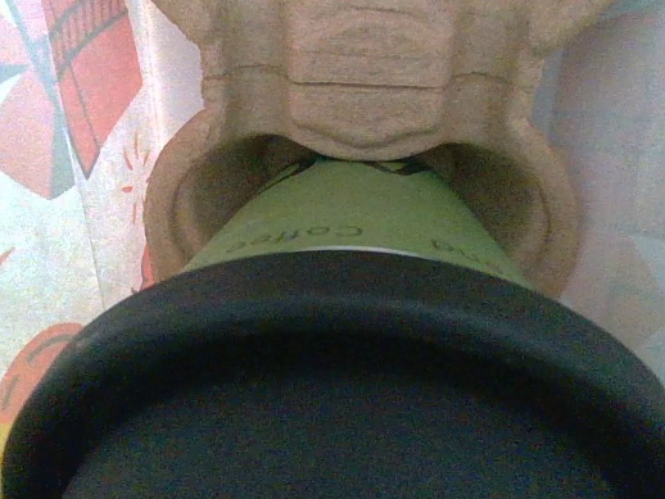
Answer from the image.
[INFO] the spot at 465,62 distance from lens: 4in
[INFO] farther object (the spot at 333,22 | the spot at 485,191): the spot at 485,191
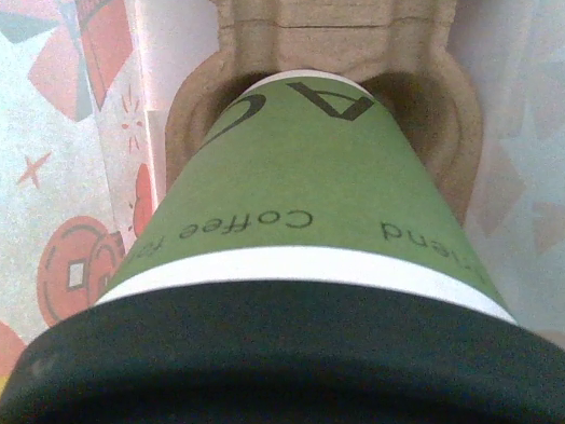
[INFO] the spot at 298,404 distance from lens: 2in
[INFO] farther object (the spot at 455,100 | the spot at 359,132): the spot at 455,100
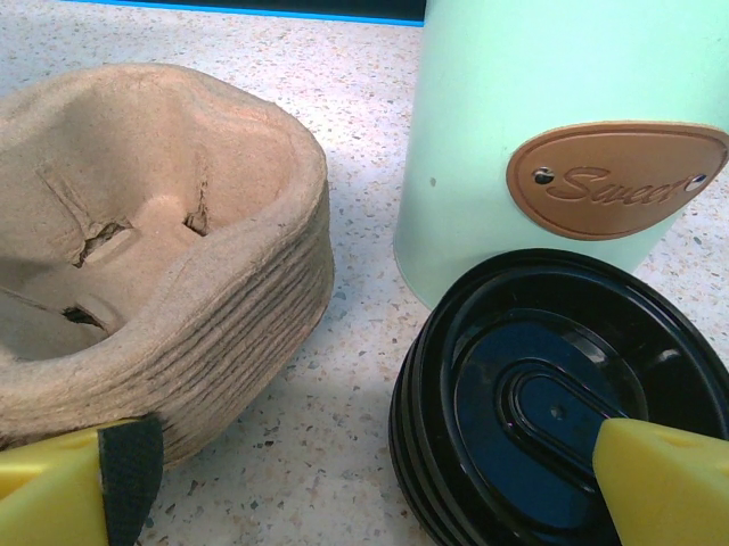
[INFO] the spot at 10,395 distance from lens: 3in
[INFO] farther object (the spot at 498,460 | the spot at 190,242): the spot at 190,242
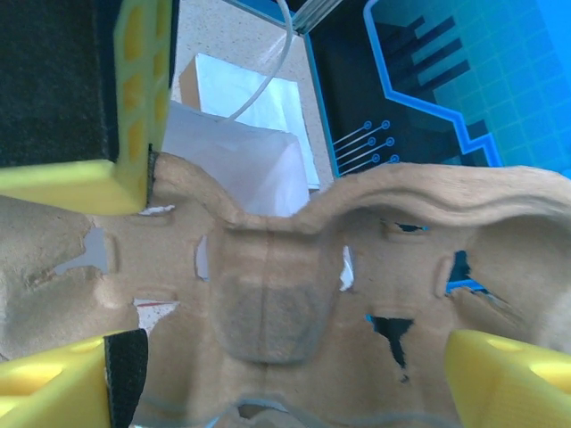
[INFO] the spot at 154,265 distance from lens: 6in
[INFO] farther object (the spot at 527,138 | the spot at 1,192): the spot at 527,138
